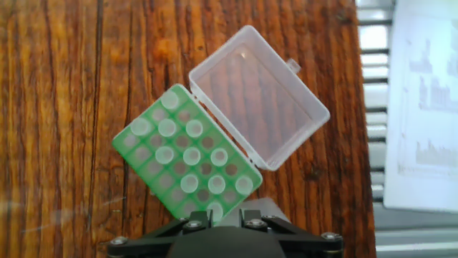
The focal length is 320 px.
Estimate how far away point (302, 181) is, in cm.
43.6
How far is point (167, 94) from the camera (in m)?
0.29
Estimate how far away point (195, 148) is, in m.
0.29
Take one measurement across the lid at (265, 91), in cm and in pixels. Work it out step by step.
True size ~ 9.2 cm
Edges: (225, 127), (291, 69)
Size in the image = sqrt((291 - 225)**2 + (127 - 69)**2) = 88 px
